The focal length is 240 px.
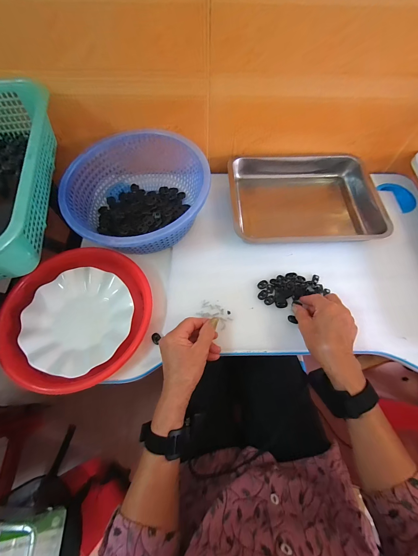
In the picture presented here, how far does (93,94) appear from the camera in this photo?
46.0cm

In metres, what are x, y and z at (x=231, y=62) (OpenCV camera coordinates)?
(0.038, -0.369, 0.409)

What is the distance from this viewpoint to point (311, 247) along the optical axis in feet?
1.596

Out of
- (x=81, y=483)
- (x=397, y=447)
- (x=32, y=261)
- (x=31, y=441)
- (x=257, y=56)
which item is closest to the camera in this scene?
(x=397, y=447)

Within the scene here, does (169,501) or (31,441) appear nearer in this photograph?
(169,501)

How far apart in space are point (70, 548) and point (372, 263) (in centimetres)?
90.2

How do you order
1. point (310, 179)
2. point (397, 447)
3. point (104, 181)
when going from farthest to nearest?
point (310, 179)
point (104, 181)
point (397, 447)

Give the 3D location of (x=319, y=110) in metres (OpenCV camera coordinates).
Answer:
(0.235, -0.355, 0.507)

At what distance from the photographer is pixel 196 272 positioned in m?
0.475

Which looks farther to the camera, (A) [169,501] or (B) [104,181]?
(B) [104,181]

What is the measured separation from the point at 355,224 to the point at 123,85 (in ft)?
1.803

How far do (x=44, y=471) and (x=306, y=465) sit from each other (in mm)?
980

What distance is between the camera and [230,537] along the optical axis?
0.962 ft

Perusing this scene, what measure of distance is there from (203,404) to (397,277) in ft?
1.494

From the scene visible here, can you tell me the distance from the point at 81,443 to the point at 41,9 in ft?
4.197

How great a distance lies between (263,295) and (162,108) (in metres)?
0.422

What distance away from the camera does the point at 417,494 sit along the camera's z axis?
27.7 centimetres

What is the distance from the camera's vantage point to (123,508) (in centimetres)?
30.5

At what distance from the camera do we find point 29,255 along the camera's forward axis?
1.137 ft

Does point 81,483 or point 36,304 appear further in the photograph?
point 81,483

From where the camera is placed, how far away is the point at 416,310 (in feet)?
1.500

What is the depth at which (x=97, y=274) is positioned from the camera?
1.485 feet

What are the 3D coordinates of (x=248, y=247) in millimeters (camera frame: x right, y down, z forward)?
(81, -62, 485)
